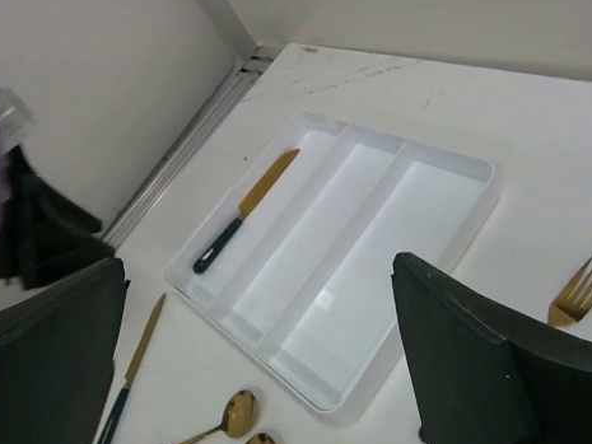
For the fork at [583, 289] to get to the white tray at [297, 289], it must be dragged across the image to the left.
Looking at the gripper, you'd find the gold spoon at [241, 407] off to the left in this shot.
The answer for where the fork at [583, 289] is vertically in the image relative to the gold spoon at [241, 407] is up.
